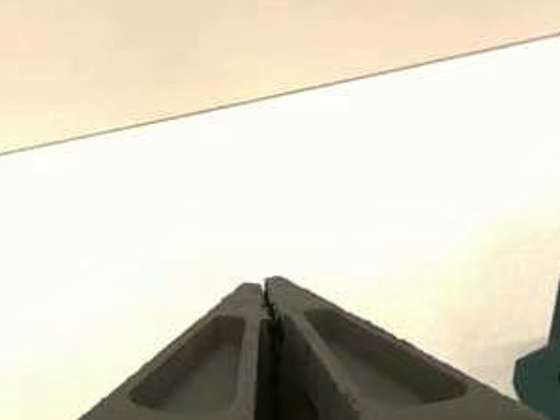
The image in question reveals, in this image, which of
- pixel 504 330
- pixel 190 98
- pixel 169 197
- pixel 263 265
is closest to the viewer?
pixel 504 330

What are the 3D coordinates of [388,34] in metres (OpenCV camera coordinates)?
(0.078, -0.128, 0.592)

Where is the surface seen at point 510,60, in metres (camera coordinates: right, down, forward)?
(0.166, -0.109, 0.602)

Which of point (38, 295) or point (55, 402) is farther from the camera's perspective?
point (38, 295)

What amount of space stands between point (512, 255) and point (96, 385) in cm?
24.8

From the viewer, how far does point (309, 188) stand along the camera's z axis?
0.538 meters

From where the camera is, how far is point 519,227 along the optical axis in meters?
0.492

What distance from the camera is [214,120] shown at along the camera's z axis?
23.61 inches

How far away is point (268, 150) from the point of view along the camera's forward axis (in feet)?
1.870

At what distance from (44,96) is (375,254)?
26.7cm

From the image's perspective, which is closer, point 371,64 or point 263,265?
point 263,265

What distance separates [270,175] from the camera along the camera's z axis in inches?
21.79

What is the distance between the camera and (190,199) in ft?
1.794

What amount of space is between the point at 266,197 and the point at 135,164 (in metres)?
0.106

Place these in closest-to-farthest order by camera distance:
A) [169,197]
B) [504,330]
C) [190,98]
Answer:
1. [504,330]
2. [169,197]
3. [190,98]

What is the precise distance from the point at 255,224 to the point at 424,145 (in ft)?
0.415

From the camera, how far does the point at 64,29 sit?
1.781 feet

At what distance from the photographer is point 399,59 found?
610 millimetres

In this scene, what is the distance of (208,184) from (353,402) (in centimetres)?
46.8

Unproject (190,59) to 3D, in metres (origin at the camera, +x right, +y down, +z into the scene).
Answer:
(-0.065, -0.109, 0.578)

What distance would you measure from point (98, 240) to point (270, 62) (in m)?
0.181

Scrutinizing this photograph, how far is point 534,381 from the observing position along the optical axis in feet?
1.221
